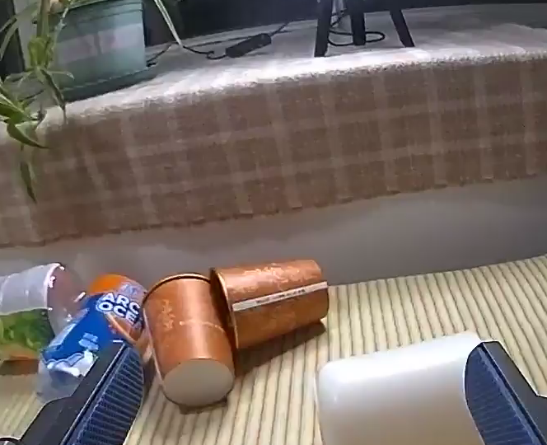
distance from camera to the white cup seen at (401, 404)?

~0.246 m

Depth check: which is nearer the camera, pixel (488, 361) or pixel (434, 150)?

pixel (488, 361)

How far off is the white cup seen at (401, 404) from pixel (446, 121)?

~0.295 m

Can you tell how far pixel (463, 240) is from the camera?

~0.500 m

